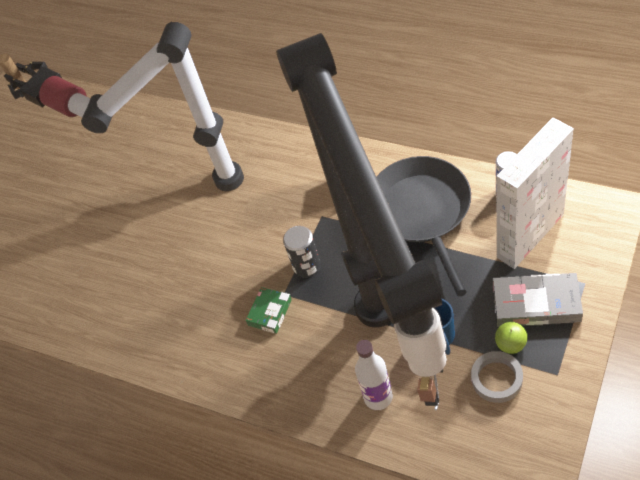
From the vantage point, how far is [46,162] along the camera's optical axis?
2.344 m

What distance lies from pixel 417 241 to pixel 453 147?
1.331 metres

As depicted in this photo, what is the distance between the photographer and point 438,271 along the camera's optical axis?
195.8 centimetres

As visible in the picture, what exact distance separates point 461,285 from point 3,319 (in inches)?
42.59

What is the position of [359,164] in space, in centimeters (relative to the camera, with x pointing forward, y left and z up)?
(136.3, -6.1, 11.7)

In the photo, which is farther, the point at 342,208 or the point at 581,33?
the point at 581,33

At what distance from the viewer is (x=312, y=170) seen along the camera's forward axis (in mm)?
2177

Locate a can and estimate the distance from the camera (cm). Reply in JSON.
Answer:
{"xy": [301, 251], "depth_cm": 191.3}

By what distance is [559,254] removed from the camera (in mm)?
1931

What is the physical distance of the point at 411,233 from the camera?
79.54 inches

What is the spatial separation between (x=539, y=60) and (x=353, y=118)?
2.488 feet

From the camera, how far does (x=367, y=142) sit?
2.197 metres

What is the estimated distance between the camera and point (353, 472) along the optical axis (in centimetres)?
263.5

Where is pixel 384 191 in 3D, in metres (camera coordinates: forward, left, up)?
(2.092, -0.154, 0.116)

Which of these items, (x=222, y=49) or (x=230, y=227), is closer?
(x=230, y=227)

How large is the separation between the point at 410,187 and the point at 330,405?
0.574 meters

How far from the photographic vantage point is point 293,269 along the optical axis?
200.2 cm
